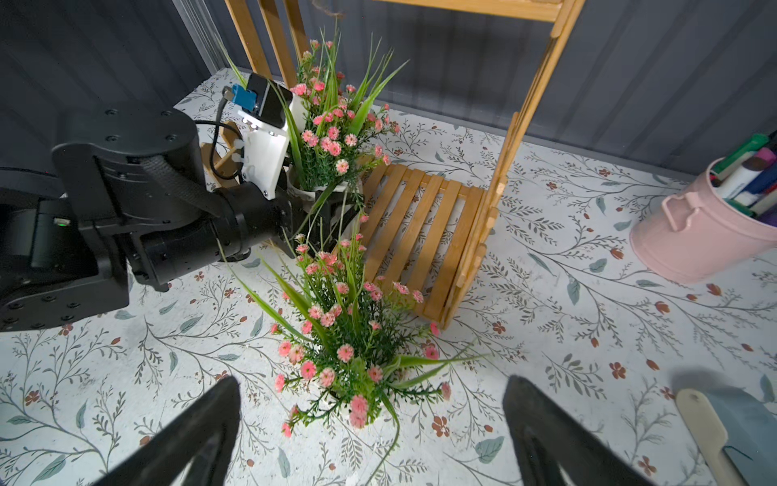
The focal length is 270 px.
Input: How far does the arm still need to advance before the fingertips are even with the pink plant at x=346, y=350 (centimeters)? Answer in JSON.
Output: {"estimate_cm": 6.5}
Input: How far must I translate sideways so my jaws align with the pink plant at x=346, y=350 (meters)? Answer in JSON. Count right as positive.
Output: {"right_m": -0.022}
